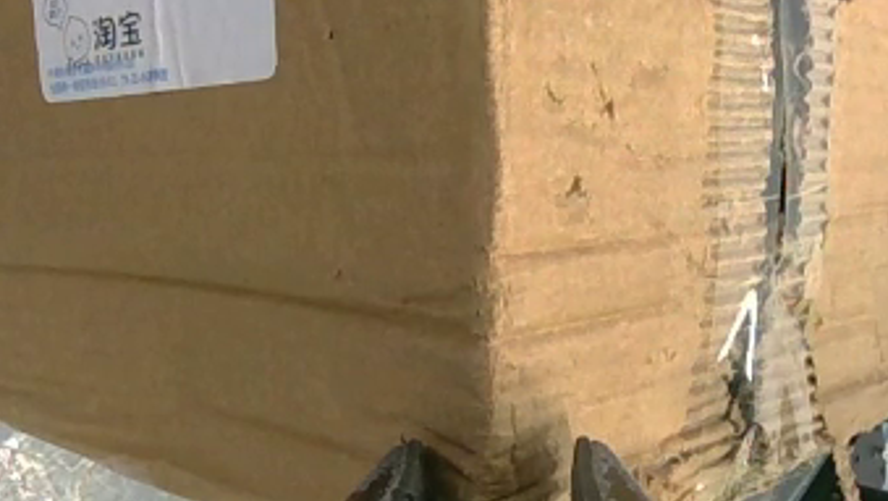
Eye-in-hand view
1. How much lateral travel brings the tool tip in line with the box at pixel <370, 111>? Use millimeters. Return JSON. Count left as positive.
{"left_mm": 16}
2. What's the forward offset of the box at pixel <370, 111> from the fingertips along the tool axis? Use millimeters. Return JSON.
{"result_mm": 30}
